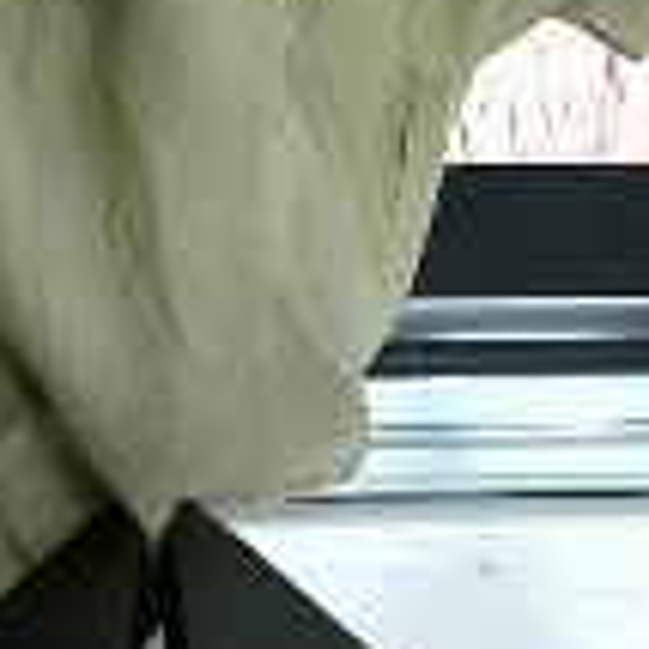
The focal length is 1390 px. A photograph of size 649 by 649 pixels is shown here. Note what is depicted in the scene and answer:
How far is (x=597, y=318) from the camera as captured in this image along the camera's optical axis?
16.97 inches

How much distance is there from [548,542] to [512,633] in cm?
3.3

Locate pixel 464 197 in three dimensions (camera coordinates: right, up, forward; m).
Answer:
(0.040, 0.037, 0.416)

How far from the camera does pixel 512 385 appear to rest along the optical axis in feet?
1.422

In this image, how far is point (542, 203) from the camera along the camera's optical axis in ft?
1.376

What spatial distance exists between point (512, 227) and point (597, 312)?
0.124 ft

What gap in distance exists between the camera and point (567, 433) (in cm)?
44.0

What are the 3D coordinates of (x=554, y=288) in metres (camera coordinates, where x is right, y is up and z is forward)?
(0.068, 0.011, 0.427)

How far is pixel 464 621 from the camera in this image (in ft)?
1.484

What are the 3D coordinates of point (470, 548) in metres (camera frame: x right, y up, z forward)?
(0.045, -0.071, 0.446)

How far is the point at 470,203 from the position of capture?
416 millimetres

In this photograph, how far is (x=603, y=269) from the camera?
42.7 cm

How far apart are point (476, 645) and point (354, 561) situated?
0.165ft

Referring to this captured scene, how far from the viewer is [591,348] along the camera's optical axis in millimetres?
434

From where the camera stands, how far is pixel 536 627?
1.495 ft

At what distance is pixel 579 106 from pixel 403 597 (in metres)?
0.161
